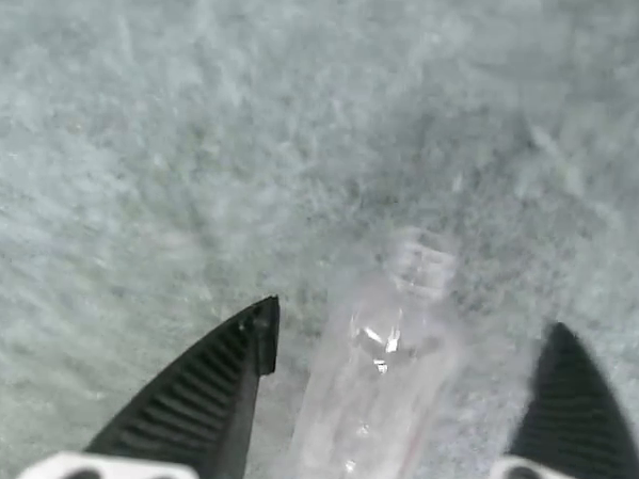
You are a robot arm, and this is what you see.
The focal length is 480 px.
**Question:** depth of the spot at (111,268)
**Answer:** 16.5cm

**Question:** The spot at (620,186) — depth?
**Answer:** 15.6cm

**Question:** Are the camera and the spot at (180,181) separated by more than 8cm? Reply YES or NO.
**Answer:** YES

